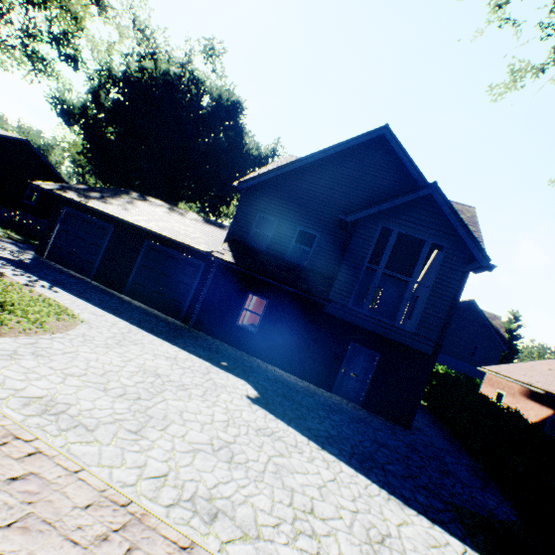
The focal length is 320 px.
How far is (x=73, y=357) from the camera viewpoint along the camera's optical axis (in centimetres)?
701

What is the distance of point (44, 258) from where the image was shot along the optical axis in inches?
659

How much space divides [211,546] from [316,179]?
1327cm

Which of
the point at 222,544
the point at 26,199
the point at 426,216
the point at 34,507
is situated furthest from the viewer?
the point at 26,199

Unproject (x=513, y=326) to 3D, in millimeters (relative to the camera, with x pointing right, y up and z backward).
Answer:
(42077, -8610, -57088)

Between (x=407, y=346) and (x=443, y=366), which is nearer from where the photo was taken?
(x=407, y=346)

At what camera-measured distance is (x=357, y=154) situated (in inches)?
554

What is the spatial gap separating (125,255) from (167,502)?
547 inches

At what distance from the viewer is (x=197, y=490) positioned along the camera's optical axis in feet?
14.9

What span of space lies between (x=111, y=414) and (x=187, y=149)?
42.6 metres

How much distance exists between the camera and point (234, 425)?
6940 mm

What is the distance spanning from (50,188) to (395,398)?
19.0 m

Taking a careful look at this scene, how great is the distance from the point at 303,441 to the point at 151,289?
35.7 feet

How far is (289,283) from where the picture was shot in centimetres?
1277

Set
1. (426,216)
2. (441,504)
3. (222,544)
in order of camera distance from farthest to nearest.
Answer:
(426,216) > (441,504) > (222,544)

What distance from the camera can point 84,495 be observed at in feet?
12.1

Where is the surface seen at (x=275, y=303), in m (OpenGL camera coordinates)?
(-0.09, -1.12, -14.00)

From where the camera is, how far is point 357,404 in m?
12.9

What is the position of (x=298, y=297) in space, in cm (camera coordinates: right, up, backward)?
(90, -85, -1383)

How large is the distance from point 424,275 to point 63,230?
21227 mm

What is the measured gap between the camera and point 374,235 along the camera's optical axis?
12.4m

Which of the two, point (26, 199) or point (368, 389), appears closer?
point (368, 389)

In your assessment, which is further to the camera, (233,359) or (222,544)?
(233,359)
